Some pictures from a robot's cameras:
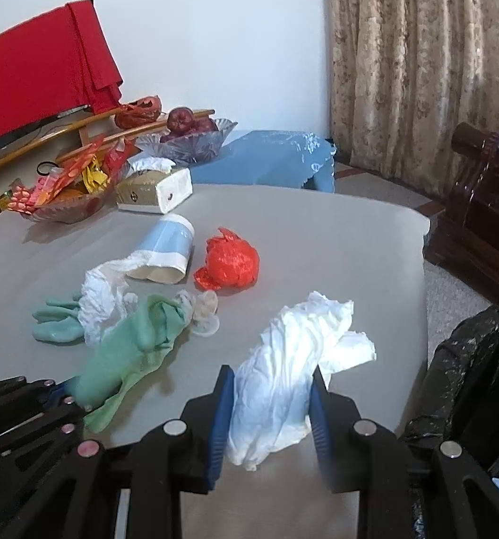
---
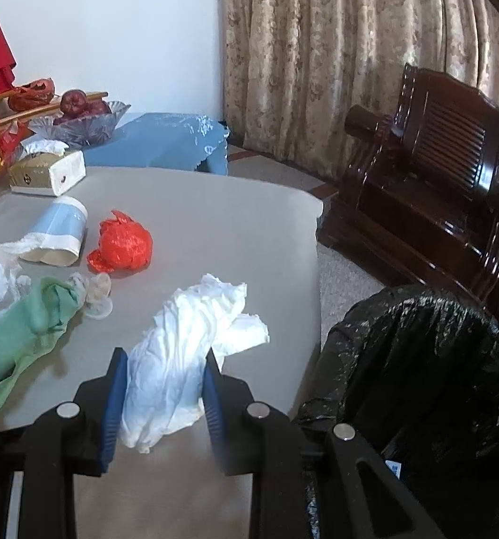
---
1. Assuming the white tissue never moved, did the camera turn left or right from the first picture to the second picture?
right
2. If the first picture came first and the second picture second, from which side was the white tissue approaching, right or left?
right
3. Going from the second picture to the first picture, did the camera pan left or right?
left
